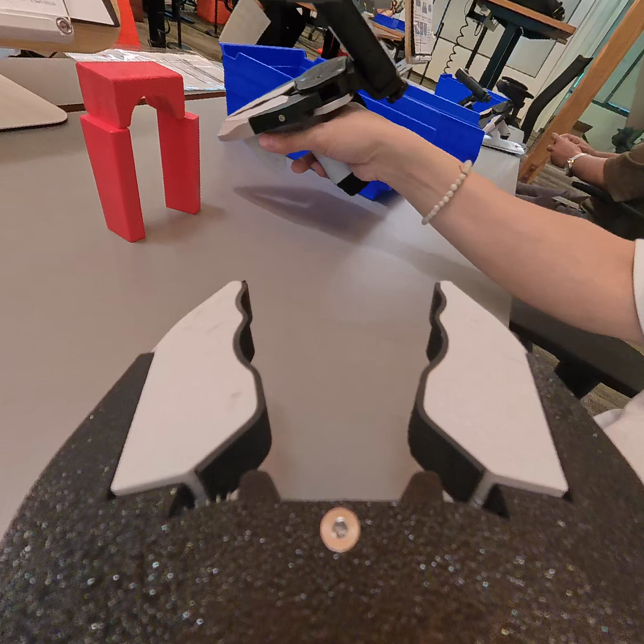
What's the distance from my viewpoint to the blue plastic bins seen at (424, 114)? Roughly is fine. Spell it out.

fifty-three centimetres

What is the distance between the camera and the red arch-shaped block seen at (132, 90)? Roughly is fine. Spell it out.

twenty-two centimetres

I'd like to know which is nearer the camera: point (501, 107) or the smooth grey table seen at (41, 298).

the smooth grey table seen at (41, 298)

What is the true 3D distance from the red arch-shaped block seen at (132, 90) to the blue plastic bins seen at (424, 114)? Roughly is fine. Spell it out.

forty-eight centimetres

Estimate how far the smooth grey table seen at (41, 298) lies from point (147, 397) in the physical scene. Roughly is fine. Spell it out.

twenty-two centimetres

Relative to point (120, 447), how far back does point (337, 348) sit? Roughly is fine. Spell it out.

nineteen centimetres

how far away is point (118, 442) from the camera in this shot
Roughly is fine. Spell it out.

seven centimetres

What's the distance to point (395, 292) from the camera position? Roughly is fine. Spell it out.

thirty-three centimetres

